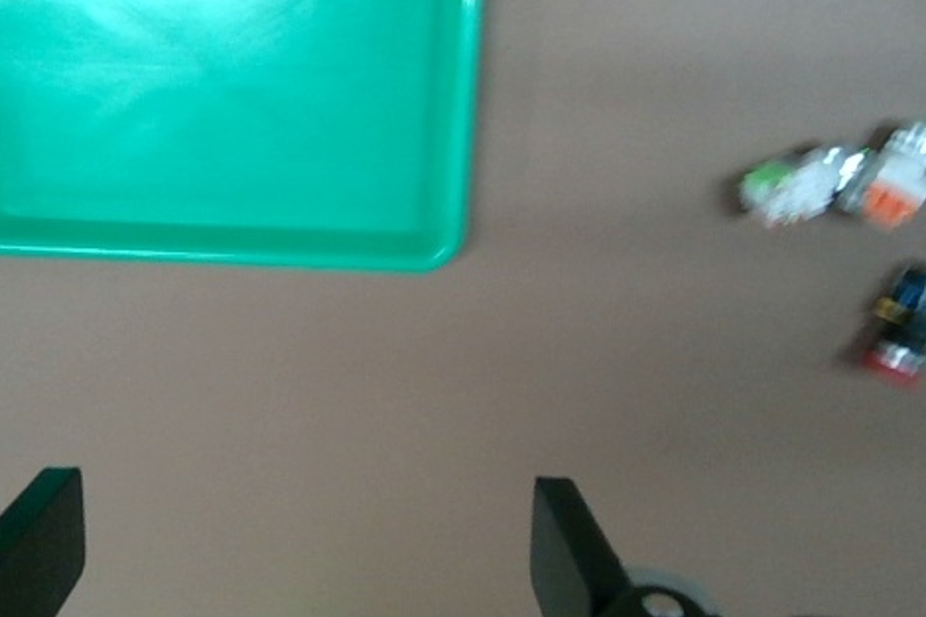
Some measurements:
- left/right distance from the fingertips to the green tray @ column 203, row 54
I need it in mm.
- 88 mm to the left, approximately.
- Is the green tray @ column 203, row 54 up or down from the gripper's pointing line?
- It's up.
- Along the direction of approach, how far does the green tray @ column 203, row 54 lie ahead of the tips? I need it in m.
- It's 0.336 m.
